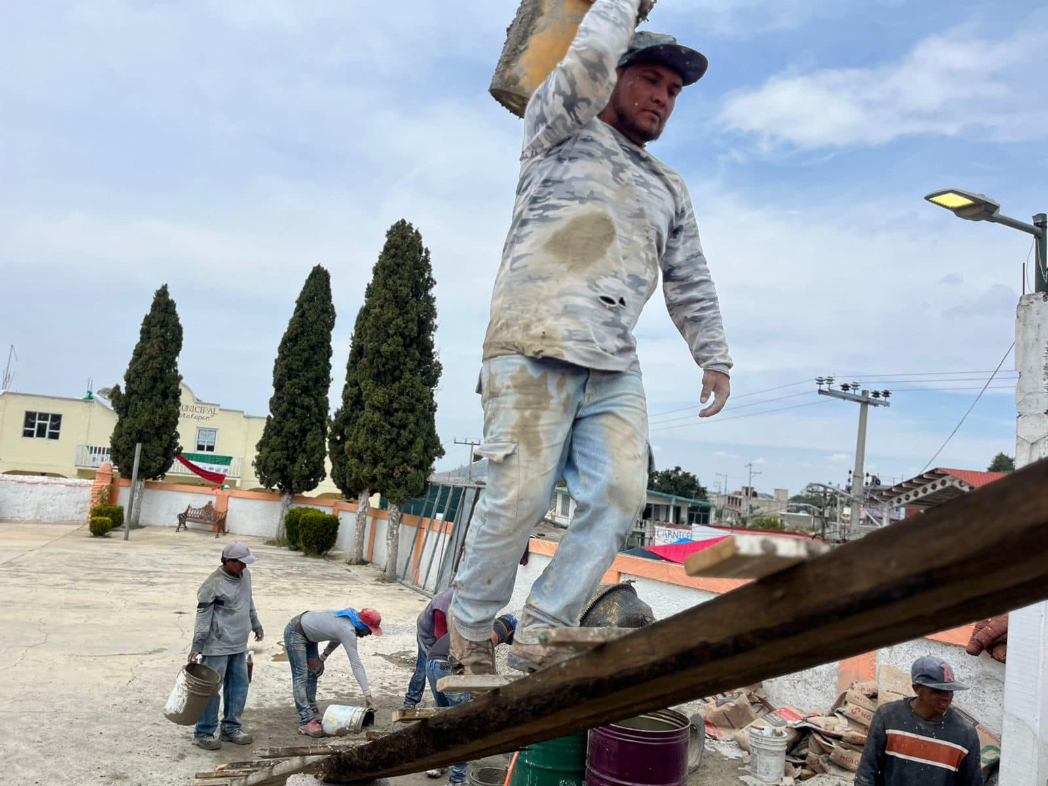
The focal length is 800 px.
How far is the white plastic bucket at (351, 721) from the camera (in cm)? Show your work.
Edges: (321, 718), (373, 723)
Actual size ≈ 31.9 cm
Size in the image = √((373 − 321)² + (723 − 718)²) = 52 px
Depth = focal length × actual size ÷ size in the image = 800 × 31.9 ÷ 52 = 490.8 cm
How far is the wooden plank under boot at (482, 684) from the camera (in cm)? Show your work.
Edges: (438, 681), (517, 679)
Actual size ≈ 21.5 cm
Size in the image = √((517 − 438)² + (681 − 679)²) = 79 px
Depth = focal length × actual size ÷ size in the image = 800 × 21.5 ÷ 79 = 217.7 cm
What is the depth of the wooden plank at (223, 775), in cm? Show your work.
Edges: (194, 778), (251, 771)
Actual size ≈ 28.3 cm
Size in the image = √((251 − 194)² + (778 − 771)²) = 57 px
Depth = focal length × actual size ÷ size in the image = 800 × 28.3 ÷ 57 = 397.2 cm
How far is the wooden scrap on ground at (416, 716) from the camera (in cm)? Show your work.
Edges: (391, 716), (439, 713)
Actual size ≈ 16.2 cm
Size in the image = √((439 − 391)² + (716 − 713)²) = 48 px
Depth = focal length × actual size ÷ size in the image = 800 × 16.2 ÷ 48 = 270.0 cm
